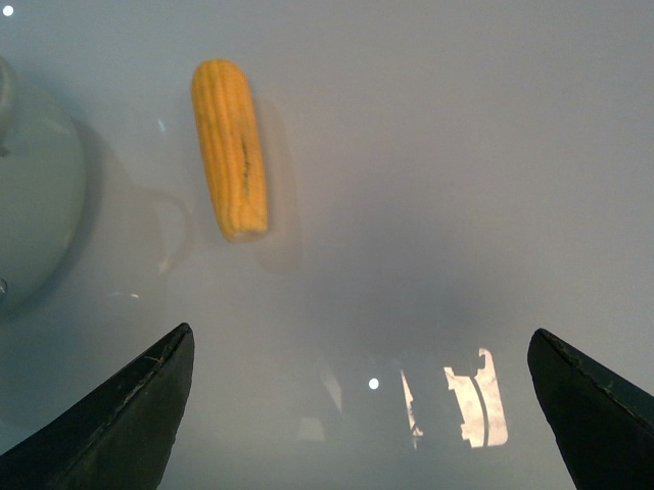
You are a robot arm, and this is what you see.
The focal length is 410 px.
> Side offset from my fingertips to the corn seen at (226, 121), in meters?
It's 0.088 m left.
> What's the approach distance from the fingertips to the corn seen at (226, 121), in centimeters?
Roughly 25.1 cm.
